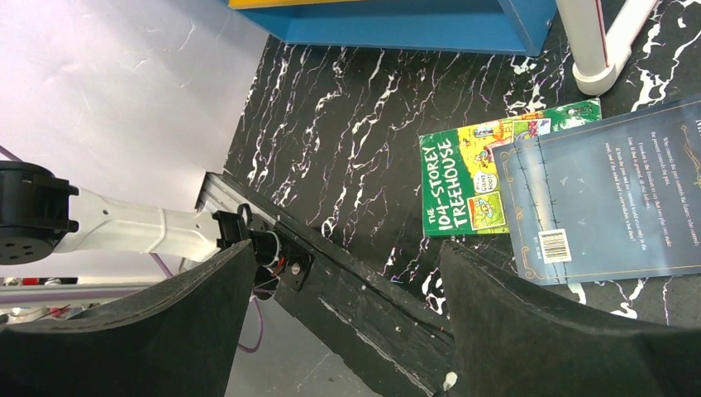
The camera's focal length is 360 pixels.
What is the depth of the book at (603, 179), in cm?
32.8
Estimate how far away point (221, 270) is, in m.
0.109
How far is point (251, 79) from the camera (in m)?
0.824
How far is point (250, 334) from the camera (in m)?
0.681
